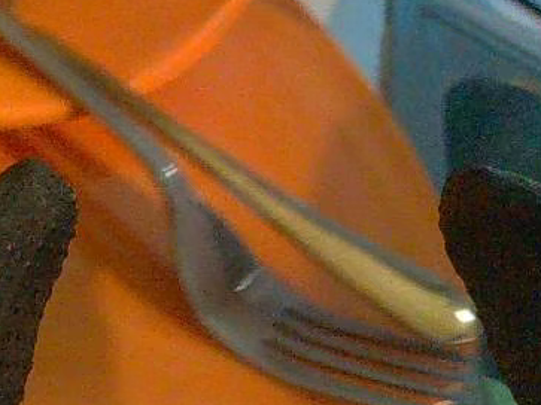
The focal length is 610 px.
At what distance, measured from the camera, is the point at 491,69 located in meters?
0.362

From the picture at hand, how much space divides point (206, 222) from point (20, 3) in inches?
3.65

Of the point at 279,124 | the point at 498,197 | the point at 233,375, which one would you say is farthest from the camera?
the point at 279,124

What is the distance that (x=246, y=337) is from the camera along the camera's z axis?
121mm

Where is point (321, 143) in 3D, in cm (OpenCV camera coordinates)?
(1.6, -1.9, 19.6)

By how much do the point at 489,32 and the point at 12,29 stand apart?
34.4 centimetres

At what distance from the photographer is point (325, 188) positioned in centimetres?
18.1

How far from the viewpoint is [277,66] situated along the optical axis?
8.39 inches

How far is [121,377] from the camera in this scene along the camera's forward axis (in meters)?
0.106

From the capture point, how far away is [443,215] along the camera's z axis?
107 mm

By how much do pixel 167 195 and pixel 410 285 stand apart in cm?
5.8

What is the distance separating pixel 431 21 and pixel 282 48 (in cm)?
17.9

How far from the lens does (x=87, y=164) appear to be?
0.128 meters

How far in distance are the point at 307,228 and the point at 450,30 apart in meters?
0.277

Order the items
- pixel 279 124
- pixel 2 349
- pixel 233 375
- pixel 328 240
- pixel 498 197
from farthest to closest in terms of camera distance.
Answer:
pixel 279 124 > pixel 328 240 > pixel 233 375 > pixel 498 197 > pixel 2 349

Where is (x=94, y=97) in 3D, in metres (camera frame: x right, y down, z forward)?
(-0.037, -0.022, 0.122)

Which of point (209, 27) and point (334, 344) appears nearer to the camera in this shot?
point (334, 344)

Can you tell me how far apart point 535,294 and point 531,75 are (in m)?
0.337

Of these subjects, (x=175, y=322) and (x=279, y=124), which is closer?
(x=175, y=322)

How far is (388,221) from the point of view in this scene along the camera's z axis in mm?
180

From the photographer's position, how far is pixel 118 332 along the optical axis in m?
0.111

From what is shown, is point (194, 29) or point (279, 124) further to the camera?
point (279, 124)

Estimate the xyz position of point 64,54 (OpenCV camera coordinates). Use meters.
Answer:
(-0.045, -0.032, 0.126)
